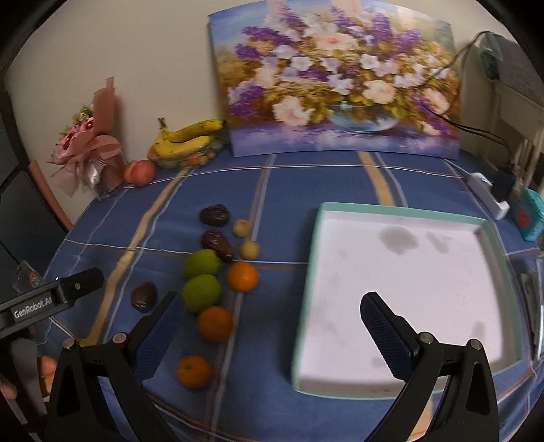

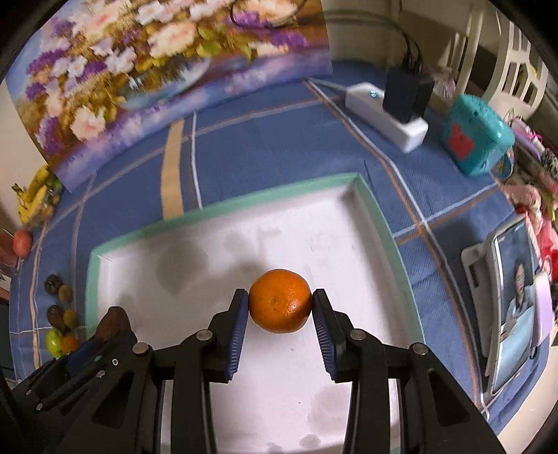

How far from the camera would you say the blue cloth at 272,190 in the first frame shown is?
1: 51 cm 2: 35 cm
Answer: 2
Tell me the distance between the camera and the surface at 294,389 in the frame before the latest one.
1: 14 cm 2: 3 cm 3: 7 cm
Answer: 1
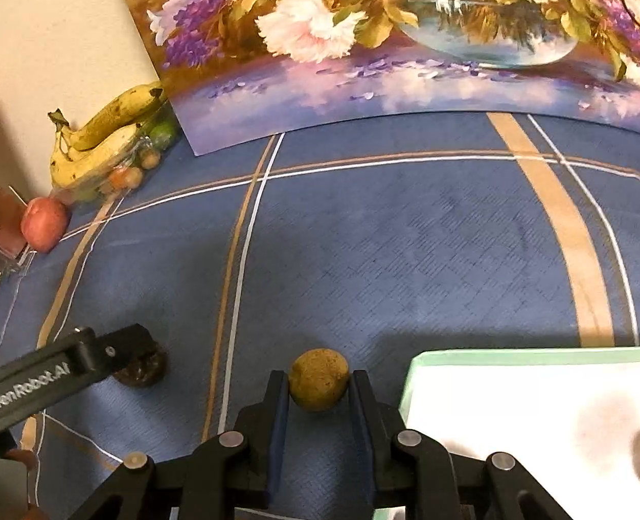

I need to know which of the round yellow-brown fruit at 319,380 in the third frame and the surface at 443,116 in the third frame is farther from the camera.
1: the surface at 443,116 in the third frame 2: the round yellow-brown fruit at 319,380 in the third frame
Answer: 1
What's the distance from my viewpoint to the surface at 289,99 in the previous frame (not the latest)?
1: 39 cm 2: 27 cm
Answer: 2
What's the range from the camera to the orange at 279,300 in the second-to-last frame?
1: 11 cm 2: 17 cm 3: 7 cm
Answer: 1
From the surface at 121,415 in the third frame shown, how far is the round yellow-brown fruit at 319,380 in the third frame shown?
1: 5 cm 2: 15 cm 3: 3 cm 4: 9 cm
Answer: 2
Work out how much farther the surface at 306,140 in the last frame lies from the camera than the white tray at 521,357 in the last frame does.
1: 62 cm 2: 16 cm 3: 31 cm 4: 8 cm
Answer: 2
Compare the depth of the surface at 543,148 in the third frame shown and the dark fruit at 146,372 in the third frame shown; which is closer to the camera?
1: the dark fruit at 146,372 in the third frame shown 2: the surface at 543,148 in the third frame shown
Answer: 1
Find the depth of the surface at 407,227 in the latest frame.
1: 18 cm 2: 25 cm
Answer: 1
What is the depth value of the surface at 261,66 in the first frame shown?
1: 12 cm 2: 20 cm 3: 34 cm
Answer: 3
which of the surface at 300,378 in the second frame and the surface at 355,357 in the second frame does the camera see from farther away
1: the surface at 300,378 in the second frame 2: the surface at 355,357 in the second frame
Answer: 1
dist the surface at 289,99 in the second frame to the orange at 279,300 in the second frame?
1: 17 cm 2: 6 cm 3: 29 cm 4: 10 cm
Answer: 3
